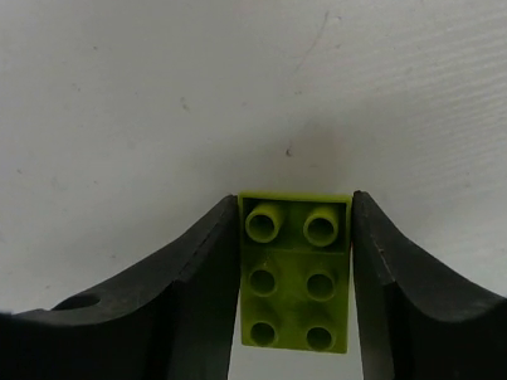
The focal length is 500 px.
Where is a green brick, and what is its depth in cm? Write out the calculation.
Pixel: (295, 234)
Endpoints: (291, 347), (295, 195)
Size in the image = sqrt((295 - 291)^2 + (347 - 195)^2) = 152 px
True size: about 4.4 cm
Distance from the camera = focal length * true size / size in the image = 500 * 4.4 / 152 = 14.5 cm
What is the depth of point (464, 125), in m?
0.156
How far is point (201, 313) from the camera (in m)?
0.090
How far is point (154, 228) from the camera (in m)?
0.171
